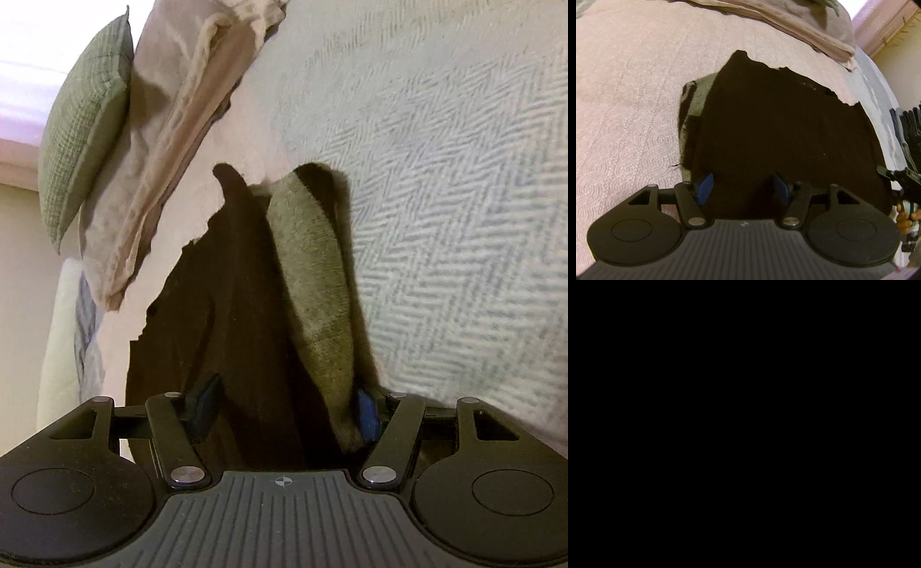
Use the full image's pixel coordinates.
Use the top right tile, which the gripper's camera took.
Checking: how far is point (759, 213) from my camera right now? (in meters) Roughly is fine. 0.14
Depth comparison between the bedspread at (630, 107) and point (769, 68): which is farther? point (769, 68)
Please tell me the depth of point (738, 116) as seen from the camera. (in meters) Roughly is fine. 0.18
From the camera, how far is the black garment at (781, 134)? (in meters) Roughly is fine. 0.19
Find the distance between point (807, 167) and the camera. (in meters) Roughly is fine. 0.19
